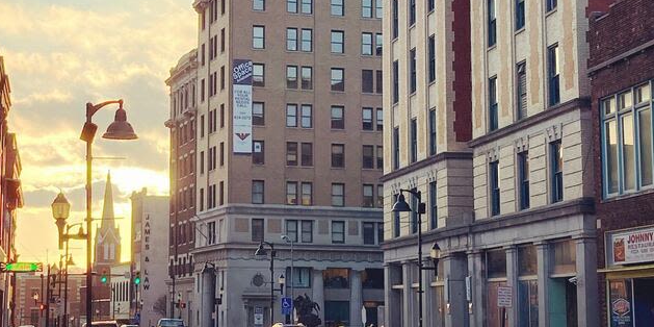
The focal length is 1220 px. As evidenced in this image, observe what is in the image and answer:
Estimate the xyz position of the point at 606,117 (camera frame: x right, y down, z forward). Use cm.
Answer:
(935, -157, 4189)

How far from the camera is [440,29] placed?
60.8 m

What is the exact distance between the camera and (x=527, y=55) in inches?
1952

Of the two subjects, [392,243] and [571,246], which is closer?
[571,246]

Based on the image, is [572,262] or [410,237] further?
[410,237]

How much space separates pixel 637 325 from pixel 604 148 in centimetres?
601

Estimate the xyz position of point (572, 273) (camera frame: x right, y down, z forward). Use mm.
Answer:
(8858, 3966, 45354)

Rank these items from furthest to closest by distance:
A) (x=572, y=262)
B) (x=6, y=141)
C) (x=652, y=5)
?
(x=6, y=141) > (x=572, y=262) > (x=652, y=5)

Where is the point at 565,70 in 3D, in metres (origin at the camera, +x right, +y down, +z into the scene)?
(8.71, -3.43, 45.63)

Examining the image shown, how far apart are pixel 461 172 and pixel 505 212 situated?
8.51 m

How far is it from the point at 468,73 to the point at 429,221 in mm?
7876

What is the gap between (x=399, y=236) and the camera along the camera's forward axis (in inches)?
2605

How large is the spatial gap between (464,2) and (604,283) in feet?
69.5

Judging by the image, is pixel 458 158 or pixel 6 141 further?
pixel 6 141

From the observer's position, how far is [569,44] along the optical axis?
149ft

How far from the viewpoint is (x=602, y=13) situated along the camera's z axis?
43.2 metres

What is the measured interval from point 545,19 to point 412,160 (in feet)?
61.1

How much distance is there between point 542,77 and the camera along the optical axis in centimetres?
4795

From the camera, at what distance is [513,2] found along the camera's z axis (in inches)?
2021

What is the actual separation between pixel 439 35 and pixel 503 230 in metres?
13.4

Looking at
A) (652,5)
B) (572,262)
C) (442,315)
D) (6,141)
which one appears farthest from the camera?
(6,141)

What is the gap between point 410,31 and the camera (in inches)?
2584

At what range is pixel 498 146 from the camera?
171 ft
